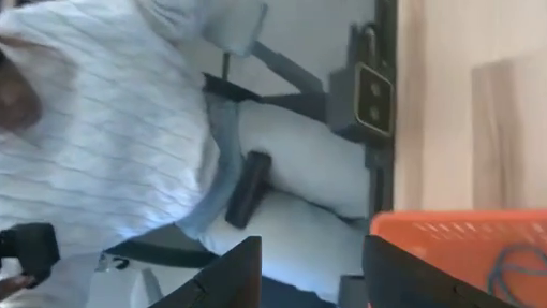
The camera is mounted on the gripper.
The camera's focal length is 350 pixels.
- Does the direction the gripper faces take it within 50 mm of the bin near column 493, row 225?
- No.
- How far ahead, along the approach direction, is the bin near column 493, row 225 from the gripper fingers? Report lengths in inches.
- 2.3 in.
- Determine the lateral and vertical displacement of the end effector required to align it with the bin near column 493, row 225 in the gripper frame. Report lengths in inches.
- Right 3.7 in / down 0.8 in.
